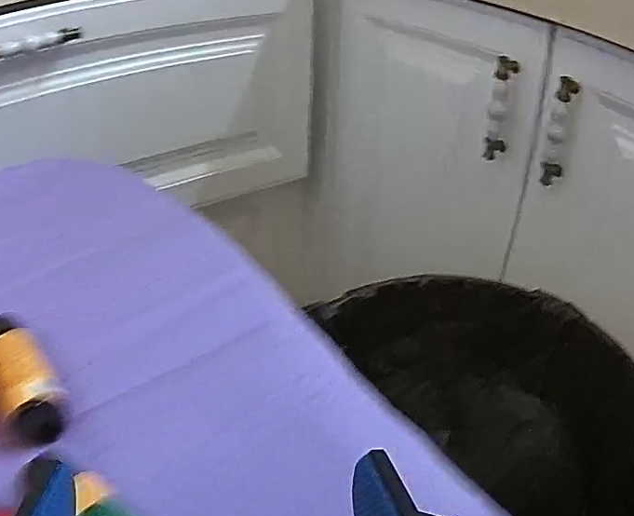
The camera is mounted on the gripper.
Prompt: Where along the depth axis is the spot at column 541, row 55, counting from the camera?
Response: Maybe 52.6cm.

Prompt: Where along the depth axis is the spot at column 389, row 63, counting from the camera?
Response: Maybe 70.6cm.

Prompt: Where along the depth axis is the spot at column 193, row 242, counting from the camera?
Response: Maybe 31.7cm.

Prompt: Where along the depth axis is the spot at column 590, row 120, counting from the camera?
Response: Maybe 51.1cm.

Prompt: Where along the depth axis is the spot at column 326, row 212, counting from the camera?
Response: Maybe 91.2cm.

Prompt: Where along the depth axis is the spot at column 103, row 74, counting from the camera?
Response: Maybe 59.7cm.

